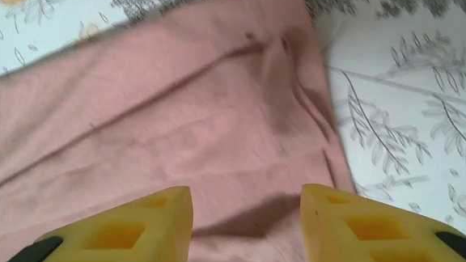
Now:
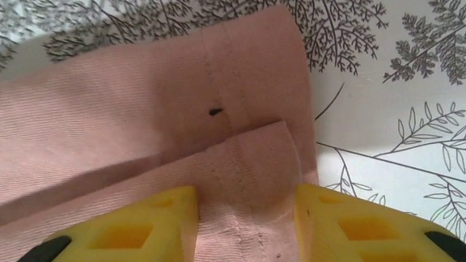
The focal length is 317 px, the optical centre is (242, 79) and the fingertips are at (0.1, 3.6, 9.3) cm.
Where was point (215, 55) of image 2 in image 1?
[250, 5]
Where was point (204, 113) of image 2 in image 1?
[243, 37]
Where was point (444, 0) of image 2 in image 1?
out of view
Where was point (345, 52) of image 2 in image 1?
out of view
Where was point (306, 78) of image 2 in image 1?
[310, 19]
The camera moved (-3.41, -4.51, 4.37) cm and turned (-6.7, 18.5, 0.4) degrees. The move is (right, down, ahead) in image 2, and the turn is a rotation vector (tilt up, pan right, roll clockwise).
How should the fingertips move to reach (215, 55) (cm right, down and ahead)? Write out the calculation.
Same point in image 1: (250, 5)
Lens distortion: small
Without the rotation = (250, 5) rotated by (6.7, -18.5, -0.4) degrees = (142, -40)
Shift in y = -40 - 55 = -95 px
Pixels from centre = -40 - 79 = -119 px
Depth = (focal length * move down - pixels from centre * move ahead) / shift = (317 * (-4.51) - (-119) * 4.37) / (-95) = (-1429.67 - (-520.03)) / (-95) = -909.64 / (-95) = 9.6 cm
Right of the camera = (x - centre x) * depth / focal length = (215 - 242) * 9.6 / 317 = -0.8 cm
Down from the camera = (y - centre y) * depth / focal length = (55 - 79) * 9.6 / 317 = -0.7 cm
Offset = (right, down, depth) - fingertips = (-0.8, -0.7, 9.6) - (0.1, 3.6, 9.3) = (-0.9, -4.3, 0.3) cm
Would the fingertips close on that exact spot? no
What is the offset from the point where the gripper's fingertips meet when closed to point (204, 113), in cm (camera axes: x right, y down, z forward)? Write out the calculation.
Same point in image 1: (243, 37)
Lens distortion: small
Without the rotation = (243, 37) rotated by (6.7, -18.5, -0.4) degrees = (135, -5)
Shift in y = -5 - 113 = -118 px
Pixels from centre = -5 - 79 = -84 px
Depth = (focal length * move down - pixels from centre * move ahead) / shift = (317 * (-4.51) - (-84) * 4.37) / (-118) = (-1429.67 - (-367.08)) / (-118) = -1062.59 / (-118) = 9.0 cm
Right of the camera = (x - centre x) * depth / focal length = (204 - 242) * 9.0 / 317 = -1.1 cm
Down from the camera = (y - centre y) * depth / focal length = (113 - 79) * 9.0 / 317 = 1.0 cm
Offset = (right, down, depth) - fingertips = (-1.1, 1.0, 9.0) - (0.1, 3.6, 9.3) = (-1.2, -2.6, -0.3) cm
Would the fingertips close on that exact spot? no
